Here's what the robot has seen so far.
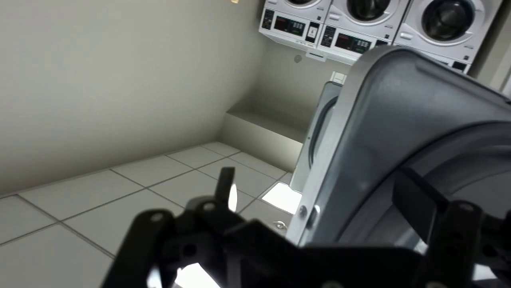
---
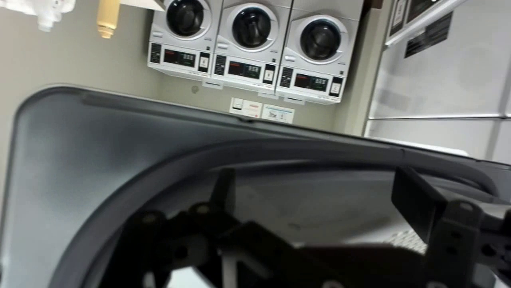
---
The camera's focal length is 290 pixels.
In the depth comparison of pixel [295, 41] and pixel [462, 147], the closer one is pixel [462, 147].
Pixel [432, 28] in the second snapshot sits 0.8 m from the camera.
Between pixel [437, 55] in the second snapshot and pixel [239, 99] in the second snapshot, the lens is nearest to pixel [437, 55] in the second snapshot.
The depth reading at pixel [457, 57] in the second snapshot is 0.7 m.
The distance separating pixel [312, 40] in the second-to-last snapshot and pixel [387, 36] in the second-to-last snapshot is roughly 0.7 m.
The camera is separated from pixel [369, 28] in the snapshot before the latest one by 2.8 m.
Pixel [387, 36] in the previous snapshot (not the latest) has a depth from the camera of 2.7 m.
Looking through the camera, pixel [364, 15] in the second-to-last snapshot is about 2.8 m away.
